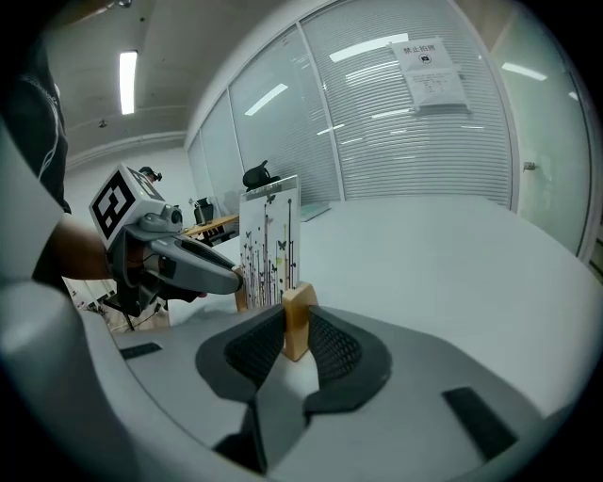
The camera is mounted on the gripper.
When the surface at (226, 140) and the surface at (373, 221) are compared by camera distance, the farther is the surface at (226, 140).
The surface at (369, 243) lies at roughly 0.298 metres from the camera.
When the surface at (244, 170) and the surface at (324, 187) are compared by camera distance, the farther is the surface at (244, 170).
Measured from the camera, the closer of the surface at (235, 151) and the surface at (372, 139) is the surface at (372, 139).
